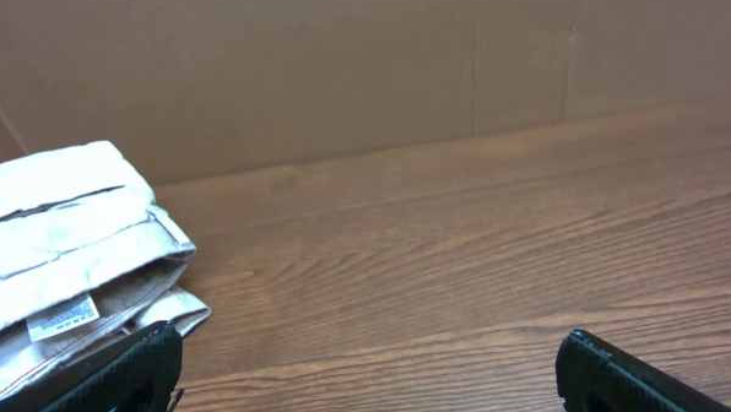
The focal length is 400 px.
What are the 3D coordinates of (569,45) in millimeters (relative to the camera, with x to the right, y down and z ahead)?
(299, -235, 571)

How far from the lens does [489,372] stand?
0.884 feet

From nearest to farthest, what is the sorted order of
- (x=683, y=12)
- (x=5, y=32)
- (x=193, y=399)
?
(x=193, y=399) < (x=5, y=32) < (x=683, y=12)

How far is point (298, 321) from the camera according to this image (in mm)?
334

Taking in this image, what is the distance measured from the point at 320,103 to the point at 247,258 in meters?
0.266

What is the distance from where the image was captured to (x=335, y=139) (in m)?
0.613

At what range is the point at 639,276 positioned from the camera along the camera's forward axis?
1.067 feet

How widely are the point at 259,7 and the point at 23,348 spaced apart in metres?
0.437

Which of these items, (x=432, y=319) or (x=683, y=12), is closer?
(x=432, y=319)

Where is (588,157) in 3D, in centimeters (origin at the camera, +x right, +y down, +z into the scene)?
(29.3, -6.4, 51.4)

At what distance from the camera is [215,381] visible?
293mm

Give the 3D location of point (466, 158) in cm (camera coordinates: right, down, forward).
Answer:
(14.3, -6.7, 55.8)

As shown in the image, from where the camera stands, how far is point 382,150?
624 millimetres

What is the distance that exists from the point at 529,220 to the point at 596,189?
0.102 m

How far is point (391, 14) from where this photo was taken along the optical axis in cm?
52.9

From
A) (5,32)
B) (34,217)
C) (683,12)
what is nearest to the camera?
(34,217)

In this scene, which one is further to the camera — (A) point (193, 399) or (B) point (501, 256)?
(B) point (501, 256)

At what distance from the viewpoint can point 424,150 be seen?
1.978 ft

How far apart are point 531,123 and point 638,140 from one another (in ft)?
0.493

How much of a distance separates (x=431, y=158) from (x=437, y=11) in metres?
0.199

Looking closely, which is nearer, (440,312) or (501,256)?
(440,312)

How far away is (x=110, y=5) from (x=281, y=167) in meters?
0.293

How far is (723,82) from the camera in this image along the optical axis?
2.047 feet
